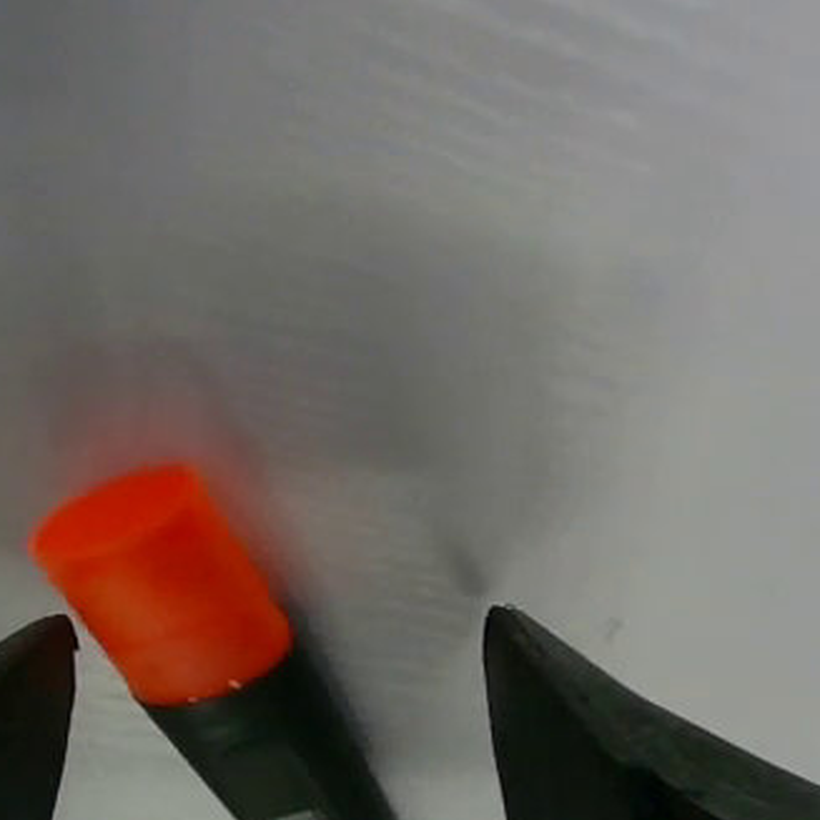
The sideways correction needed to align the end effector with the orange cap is 19 mm left.
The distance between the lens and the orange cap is 137 mm.
